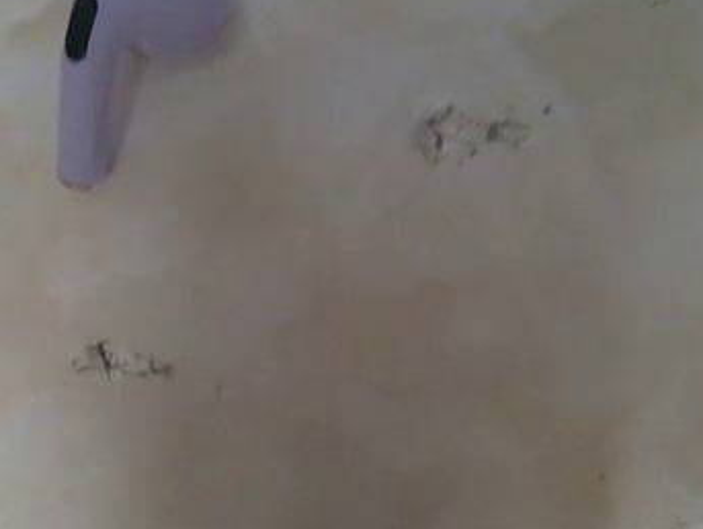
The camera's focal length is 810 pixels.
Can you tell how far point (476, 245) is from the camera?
103 mm
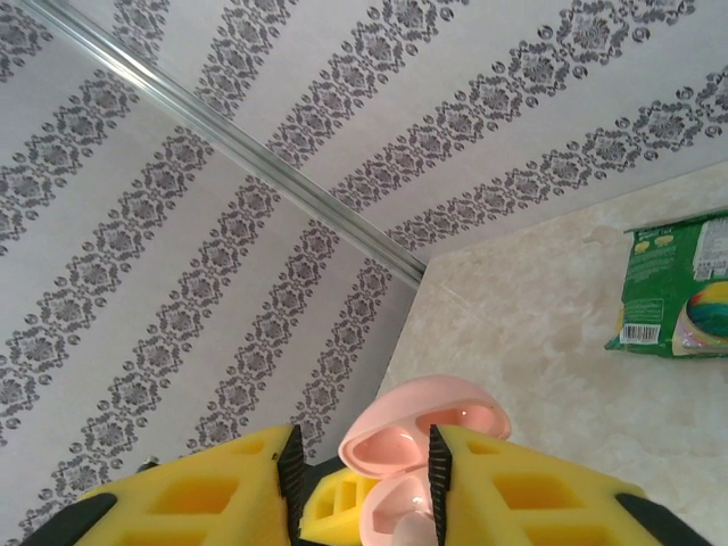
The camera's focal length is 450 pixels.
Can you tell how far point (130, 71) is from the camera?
695 mm
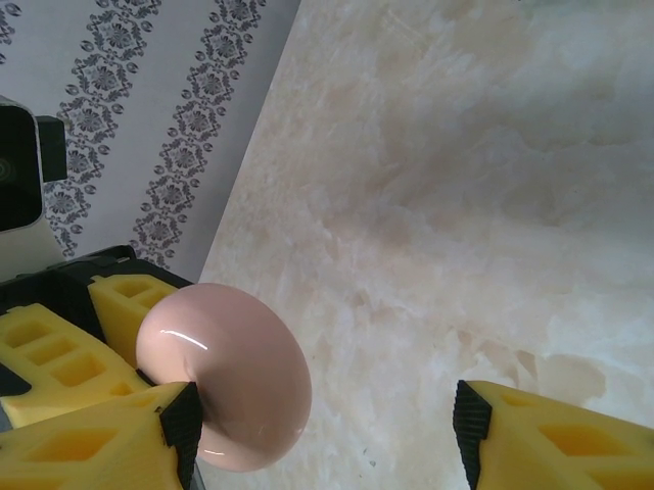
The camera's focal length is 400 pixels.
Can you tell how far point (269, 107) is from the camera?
575 mm
